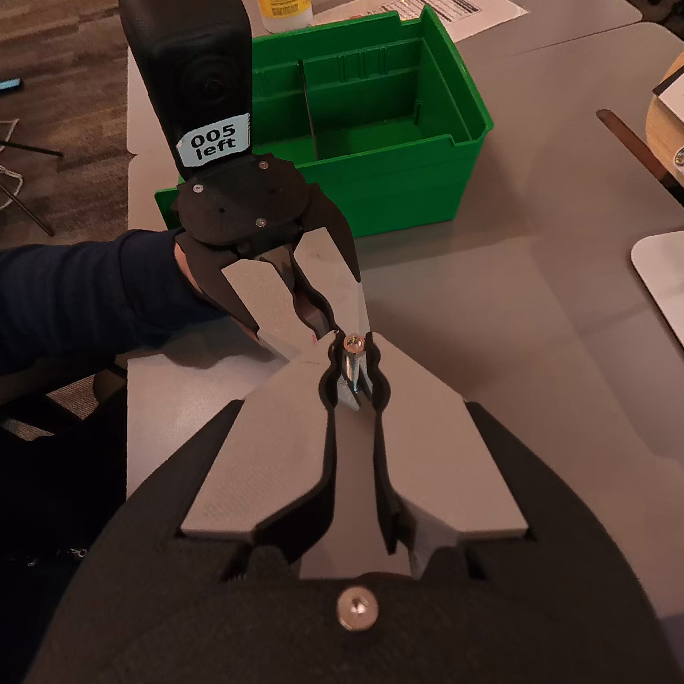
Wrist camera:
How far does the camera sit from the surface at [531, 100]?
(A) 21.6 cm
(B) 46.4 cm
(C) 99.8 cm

(B)

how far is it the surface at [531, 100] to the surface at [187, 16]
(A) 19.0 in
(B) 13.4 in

(A)

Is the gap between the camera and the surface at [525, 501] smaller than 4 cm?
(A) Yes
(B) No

(B)

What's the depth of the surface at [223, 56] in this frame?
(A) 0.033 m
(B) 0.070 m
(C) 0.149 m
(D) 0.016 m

(C)

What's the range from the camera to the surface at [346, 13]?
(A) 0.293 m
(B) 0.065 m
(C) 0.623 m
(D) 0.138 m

(C)

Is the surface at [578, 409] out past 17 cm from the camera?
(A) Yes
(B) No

(A)

